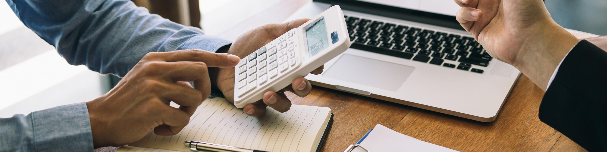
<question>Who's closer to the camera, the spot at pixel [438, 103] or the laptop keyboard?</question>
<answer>The spot at pixel [438, 103].</answer>
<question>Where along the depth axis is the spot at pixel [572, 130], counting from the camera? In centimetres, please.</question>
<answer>Roughly 39.3 cm.</answer>
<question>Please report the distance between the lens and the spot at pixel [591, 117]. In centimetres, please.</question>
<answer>Roughly 37.9 cm.</answer>
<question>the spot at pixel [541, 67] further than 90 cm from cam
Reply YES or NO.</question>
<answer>NO.</answer>
